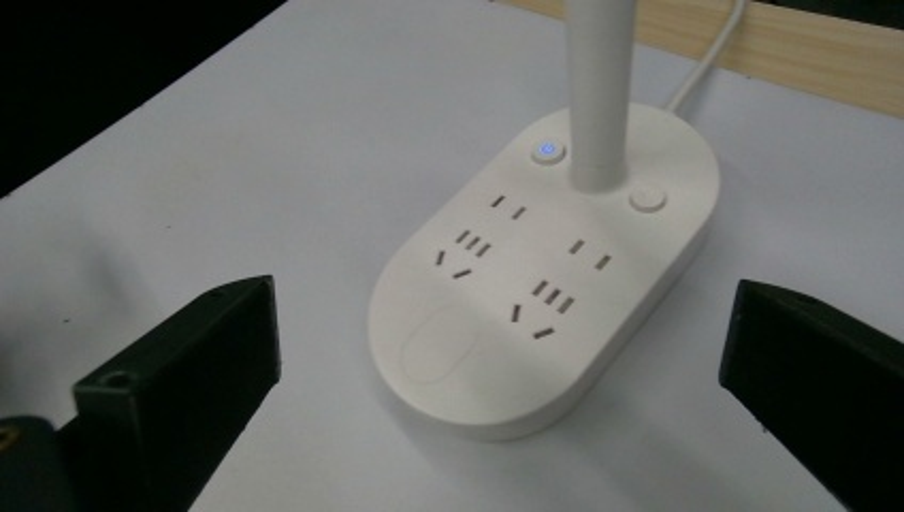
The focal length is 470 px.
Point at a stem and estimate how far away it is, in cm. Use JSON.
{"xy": [598, 97], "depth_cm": 16.3}
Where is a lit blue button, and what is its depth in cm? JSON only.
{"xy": [549, 150], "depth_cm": 22.0}
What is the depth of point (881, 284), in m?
0.182
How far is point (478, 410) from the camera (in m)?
0.167
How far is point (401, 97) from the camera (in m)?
0.326
